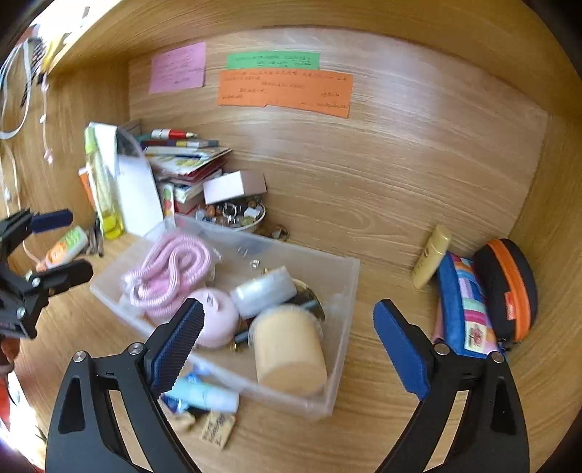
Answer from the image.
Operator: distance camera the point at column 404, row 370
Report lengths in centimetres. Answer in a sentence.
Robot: The range from the camera to the point at column 404, row 370 is 6.8 cm.
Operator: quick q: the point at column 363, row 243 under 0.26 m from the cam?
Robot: No
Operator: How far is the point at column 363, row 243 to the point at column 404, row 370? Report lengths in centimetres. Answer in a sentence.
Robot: distance from the point at column 363, row 243 to the point at column 404, row 370 is roughly 30.1 cm
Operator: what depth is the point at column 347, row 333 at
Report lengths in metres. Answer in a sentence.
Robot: The point at column 347, row 333 appears at a camera distance of 0.163 m.
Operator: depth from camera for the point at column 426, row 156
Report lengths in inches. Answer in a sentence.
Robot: From the lens, the point at column 426, row 156 is about 9.7 in away.
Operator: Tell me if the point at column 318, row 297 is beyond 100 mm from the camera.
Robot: Yes
